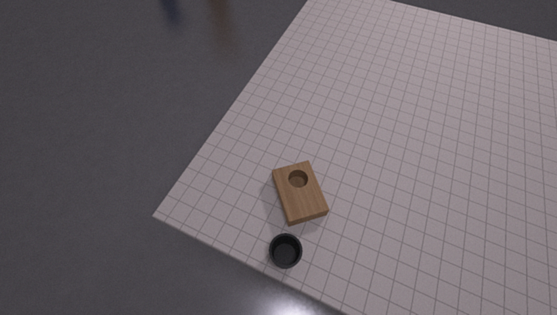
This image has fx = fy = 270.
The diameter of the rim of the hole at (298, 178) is 4 centimeters.
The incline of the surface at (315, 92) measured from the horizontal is 0 degrees.
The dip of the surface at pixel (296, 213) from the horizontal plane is 0 degrees.
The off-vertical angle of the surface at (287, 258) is 90 degrees.
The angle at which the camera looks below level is 60 degrees.
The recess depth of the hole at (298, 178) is 3 centimeters.
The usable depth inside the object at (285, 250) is 4 centimeters.
